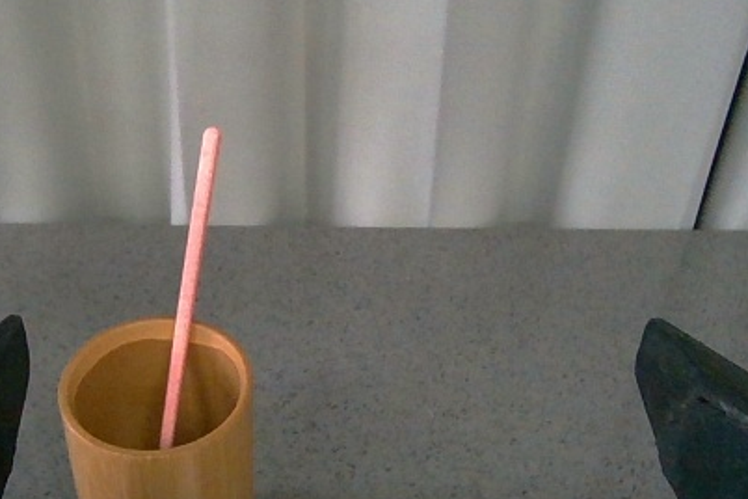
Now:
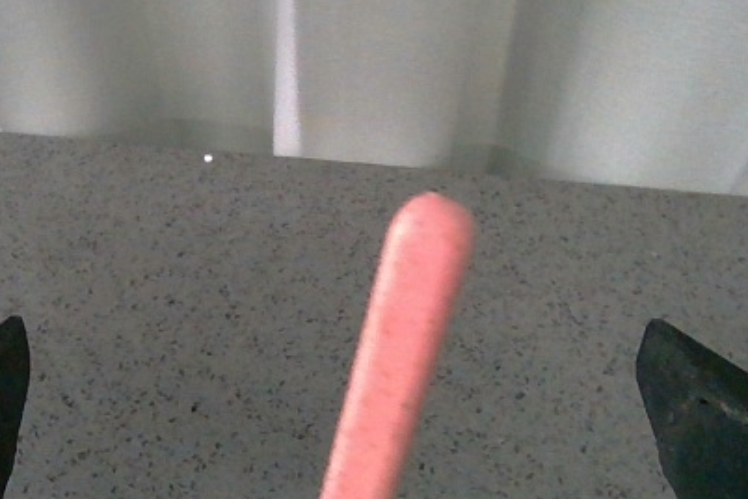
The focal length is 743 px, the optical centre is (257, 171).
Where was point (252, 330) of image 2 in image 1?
[167, 302]
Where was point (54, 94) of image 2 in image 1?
[34, 191]
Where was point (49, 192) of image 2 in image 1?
[34, 248]
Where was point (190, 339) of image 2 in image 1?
[132, 309]
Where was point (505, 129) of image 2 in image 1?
[307, 197]
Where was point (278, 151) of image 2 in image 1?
[174, 222]
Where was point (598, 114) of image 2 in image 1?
[352, 181]
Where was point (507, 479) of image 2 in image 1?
[305, 349]
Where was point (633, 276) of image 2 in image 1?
[373, 261]
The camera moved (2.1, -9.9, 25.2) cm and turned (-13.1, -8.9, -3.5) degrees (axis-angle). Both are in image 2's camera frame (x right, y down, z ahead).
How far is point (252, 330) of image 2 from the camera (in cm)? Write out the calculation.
Match in image 1: (167, 302)
Lens distortion: small
Corrected for the turn = (167, 302) rotated by (13.1, 8.9, 3.5) degrees = (281, 128)
Shift in y = 128 - 330 = -202 px
Pixels from centre = 128 - 171 = -43 px
Depth = (focal length * move down - pixels from centre * move ahead) / shift = (743 * (-9.9) - (-43) * 25.2) / (-202) = (-7355.7 - (-1083.6)) / (-202) = -6272.1 / (-202) = 31.1 cm
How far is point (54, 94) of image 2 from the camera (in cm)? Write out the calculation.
Match in image 1: (34, 191)
Lens distortion: small
Corrected for the turn = (34, 191) rotated by (13.1, 8.9, 3.5) degrees = (156, 11)
Shift in x = 156 - 54 = 102 px
Pixels from centre = 156 - 257 = -101 px
Depth = (focal length * move right - pixels from centre * move ahead) / shift = (743 * 2.1 - (-101) * 25.2) / 102 = (1560.3 - (-2545.2)) / 102 = 4105.5 / 102 = 40.2 cm
